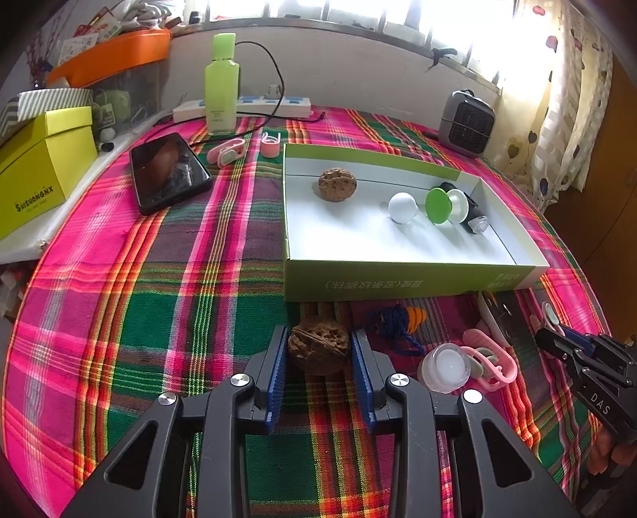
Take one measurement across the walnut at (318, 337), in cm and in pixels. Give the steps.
Actual span: about 2.9 cm
Edges: (318, 315), (318, 375)
Span in the image = 375 - 315 = 60 px
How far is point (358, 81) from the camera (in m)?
0.476
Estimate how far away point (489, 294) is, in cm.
16.4
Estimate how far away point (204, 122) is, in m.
0.332
